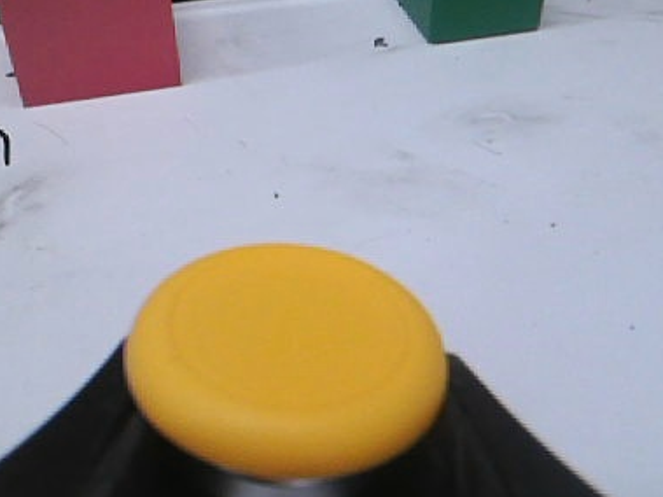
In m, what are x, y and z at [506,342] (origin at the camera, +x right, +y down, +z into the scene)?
(0.047, 0.025, 0.233)

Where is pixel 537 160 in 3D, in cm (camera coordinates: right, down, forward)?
(7.0, -3.0, 29.5)

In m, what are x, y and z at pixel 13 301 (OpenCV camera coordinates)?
(-0.090, 0.015, 0.241)

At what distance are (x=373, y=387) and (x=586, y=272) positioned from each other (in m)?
0.17

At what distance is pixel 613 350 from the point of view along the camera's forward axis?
0.761 feet

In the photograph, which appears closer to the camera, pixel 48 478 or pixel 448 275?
pixel 48 478

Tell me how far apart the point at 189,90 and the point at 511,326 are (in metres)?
0.16

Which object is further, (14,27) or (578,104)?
(578,104)

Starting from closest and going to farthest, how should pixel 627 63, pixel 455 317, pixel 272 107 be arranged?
pixel 455 317 < pixel 272 107 < pixel 627 63

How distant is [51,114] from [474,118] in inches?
6.11

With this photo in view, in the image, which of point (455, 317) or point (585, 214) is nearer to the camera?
point (455, 317)

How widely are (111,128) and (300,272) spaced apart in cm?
21.1

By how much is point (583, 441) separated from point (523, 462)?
128 millimetres

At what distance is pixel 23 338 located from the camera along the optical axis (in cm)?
23.1

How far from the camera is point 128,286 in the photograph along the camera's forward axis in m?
0.25

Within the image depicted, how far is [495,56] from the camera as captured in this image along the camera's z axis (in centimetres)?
34.6

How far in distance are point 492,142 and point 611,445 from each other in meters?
0.12

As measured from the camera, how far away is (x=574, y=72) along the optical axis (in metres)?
0.34

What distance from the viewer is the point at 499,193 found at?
28.1 cm

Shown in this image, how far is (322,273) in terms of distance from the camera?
114 mm

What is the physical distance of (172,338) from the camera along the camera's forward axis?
101mm

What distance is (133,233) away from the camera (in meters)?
0.26

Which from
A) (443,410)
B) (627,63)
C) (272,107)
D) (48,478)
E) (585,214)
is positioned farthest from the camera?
(627,63)
